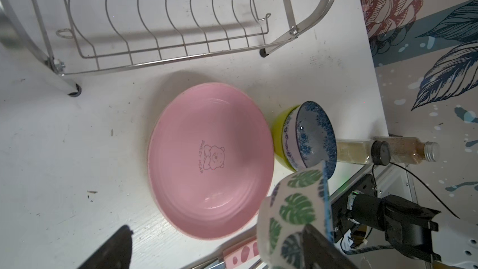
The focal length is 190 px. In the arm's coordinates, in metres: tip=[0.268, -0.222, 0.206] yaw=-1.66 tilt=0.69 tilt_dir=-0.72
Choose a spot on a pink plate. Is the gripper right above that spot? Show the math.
Pink plate: pixel (209, 156)
Going straight down, the gripper lands at: (158, 178)
Error right in the picture ~ 0.077 m
Error up in the picture ~ 0.021 m
Picture right, in the arm's axes = (cos(yaw), sin(yaw)) = (cos(-1.66), sin(-1.66)) = (-0.089, -0.996)
Picture up, in the arm's axes = (-sin(yaw), cos(yaw)) = (0.996, -0.089)
Move = error right * picture right + error up * picture up = 0.077 * (-0.089, -0.996) + 0.021 * (0.996, -0.089) = (0.014, -0.079) m
New position = tip + move = (0.268, -0.222) + (0.014, -0.079) = (0.282, -0.301) m
Length of the move = sqrt(0.014**2 + (-0.079)**2) = 0.080 m
Lined up (within 0.02 m)? 0.080 >= 0.02, so no
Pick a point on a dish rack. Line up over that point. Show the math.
Dish rack: pixel (213, 24)
Going straight down, the gripper lands at: (158, 178)
Error right in the picture ~ 0.091 m
Error up in the picture ~ 0.223 m
Picture right, in the arm's axes = (cos(yaw), sin(yaw)) = (cos(-1.66), sin(-1.66)) = (-0.089, -0.996)
Picture up, in the arm's axes = (-sin(yaw), cos(yaw)) = (0.996, -0.089)
Move = error right * picture right + error up * picture up = 0.091 * (-0.089, -0.996) + 0.223 * (0.996, -0.089) = (0.214, -0.110) m
New position = tip + move = (0.268, -0.222) + (0.214, -0.110) = (0.482, -0.332) m
Length of the move = sqrt(0.214**2 + (-0.110)**2) = 0.241 m
Already lined up (within 0.02 m)? 0.241 >= 0.02, so no
